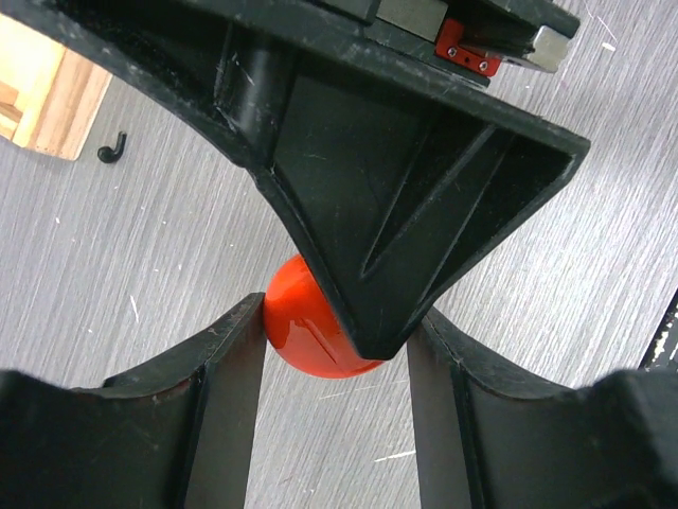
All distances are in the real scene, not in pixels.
The estimated distance from the point at 402,79 to the point at 455,152 is 1 inch.
Judging by eye, the point at 278,328 is 5 inches from the camera.
The depth of the point at 285,145 is 3 inches.
